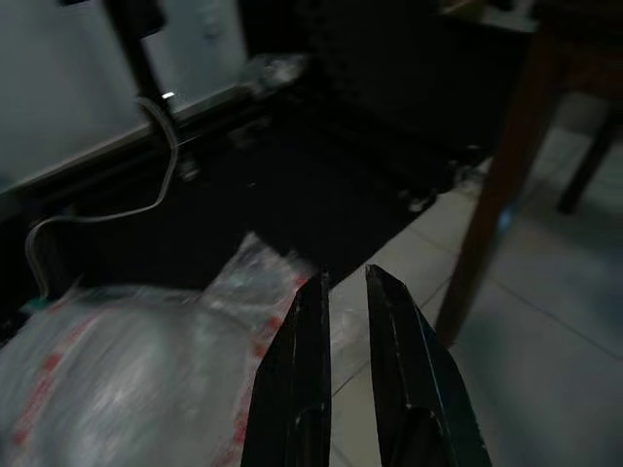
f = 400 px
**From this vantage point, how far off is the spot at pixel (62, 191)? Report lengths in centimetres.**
About 97.5 centimetres.

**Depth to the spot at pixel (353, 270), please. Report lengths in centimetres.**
That's 91.8 centimetres.

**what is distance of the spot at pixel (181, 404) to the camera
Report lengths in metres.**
0.513 metres or so.

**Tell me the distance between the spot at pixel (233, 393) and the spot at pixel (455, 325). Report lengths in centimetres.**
Around 44.0 centimetres.

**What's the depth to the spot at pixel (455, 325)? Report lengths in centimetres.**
That's 77.5 centimetres.

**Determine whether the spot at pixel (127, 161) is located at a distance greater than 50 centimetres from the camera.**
yes

